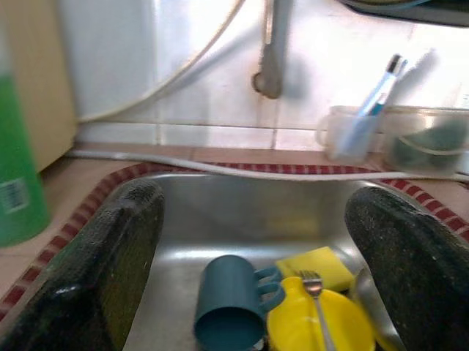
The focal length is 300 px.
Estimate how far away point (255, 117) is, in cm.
47.8
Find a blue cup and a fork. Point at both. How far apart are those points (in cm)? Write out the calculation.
Blue cup: pixel (242, 305), depth ≈ 31.2 cm
Fork: pixel (311, 279), depth ≈ 36.5 cm
Offset in the image plane ≈ 8.8 cm
Depth offset = 36.5 − 31.2 = 5.3 cm
Distance = √(offset in the image plane² + depth offset²) = √(8.8² + 5.3²) = 10.3 cm
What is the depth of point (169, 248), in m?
0.441
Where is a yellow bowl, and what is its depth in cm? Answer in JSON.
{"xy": [294, 328], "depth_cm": 32.0}
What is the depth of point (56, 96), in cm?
37.2
